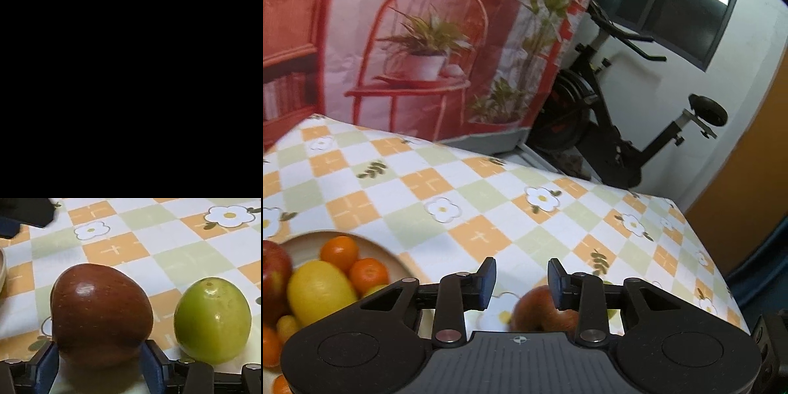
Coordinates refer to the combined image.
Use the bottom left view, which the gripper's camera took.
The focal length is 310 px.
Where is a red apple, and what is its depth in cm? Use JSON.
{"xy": [101, 314], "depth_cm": 13.4}
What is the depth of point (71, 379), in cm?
18.3
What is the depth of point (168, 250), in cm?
27.9
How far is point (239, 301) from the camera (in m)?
0.153
